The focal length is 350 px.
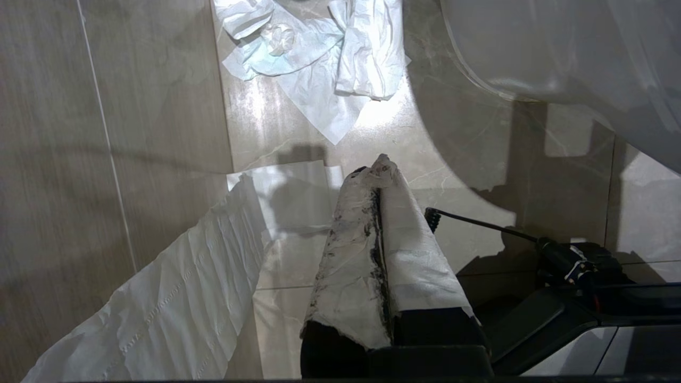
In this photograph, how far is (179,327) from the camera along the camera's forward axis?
0.19m

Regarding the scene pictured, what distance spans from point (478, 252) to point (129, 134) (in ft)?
1.78

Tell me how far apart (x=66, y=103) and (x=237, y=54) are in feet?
1.07

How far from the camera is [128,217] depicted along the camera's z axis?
0.983 ft

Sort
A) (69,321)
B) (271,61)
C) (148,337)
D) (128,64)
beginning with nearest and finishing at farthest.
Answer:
(148,337) → (69,321) → (128,64) → (271,61)

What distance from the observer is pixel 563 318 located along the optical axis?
1.183 feet

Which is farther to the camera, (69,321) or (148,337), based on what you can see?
(69,321)

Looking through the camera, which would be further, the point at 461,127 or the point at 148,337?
the point at 461,127

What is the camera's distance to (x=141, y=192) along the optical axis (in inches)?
12.63

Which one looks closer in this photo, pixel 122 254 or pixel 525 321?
pixel 122 254

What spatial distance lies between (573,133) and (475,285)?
0.30 metres

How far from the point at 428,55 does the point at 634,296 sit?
16.17 inches

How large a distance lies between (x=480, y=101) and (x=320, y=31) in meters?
0.27

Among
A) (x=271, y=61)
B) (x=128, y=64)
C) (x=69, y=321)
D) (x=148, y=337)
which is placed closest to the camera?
(x=148, y=337)

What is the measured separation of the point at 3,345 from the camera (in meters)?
0.19

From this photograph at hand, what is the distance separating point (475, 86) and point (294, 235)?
385 mm

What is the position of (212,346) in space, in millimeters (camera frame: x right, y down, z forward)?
(-87, 100, 228)

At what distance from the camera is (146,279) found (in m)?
0.17

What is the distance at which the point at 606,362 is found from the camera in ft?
1.15

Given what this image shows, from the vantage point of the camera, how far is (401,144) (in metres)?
0.56

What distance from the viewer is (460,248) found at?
1.973 feet

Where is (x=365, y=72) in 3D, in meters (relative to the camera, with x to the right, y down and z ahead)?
(0.033, -0.177, 0.496)

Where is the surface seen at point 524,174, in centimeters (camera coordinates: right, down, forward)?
(30.2, -3.5, 57.0)
